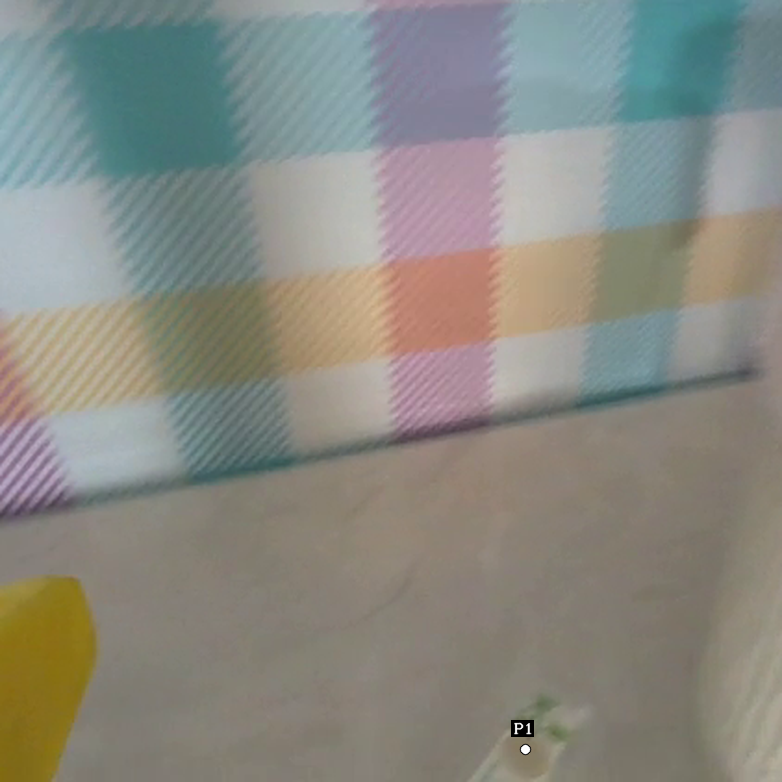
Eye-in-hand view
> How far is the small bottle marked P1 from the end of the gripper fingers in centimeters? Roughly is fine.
32 cm.
